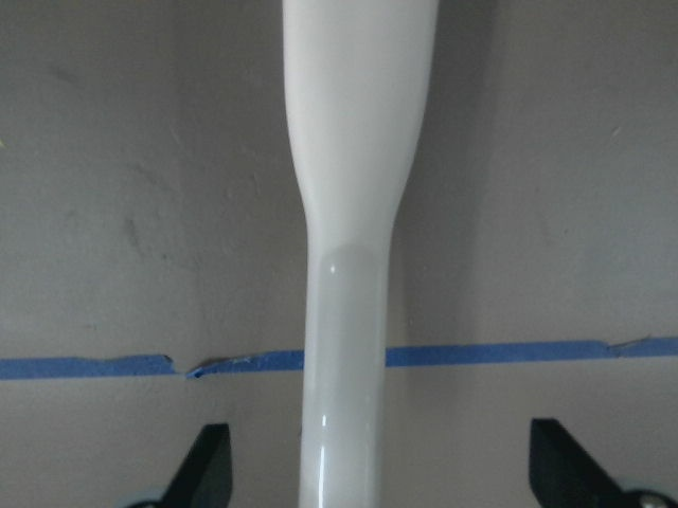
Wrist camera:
Point (517, 345) vs point (43, 168), which is nearer the lens?
(A) point (43, 168) (B) point (517, 345)
(A) point (43, 168)
Point (341, 241) vs point (164, 428), which is nearer the lens?
(A) point (341, 241) (B) point (164, 428)
(A) point (341, 241)
Point (594, 19) vs point (359, 225), which is nearer the lens?
(A) point (594, 19) (B) point (359, 225)
(B) point (359, 225)
I want to know how far point (299, 23) is from the camera.
(A) 0.122 metres (B) 0.071 metres
(A) 0.122 metres
What's the as-the-crow-flies distance from point (341, 241) to point (517, 345)?
(A) 1.169 metres (B) 0.253 metres (C) 0.544 metres (D) 0.118 metres
(D) 0.118 metres
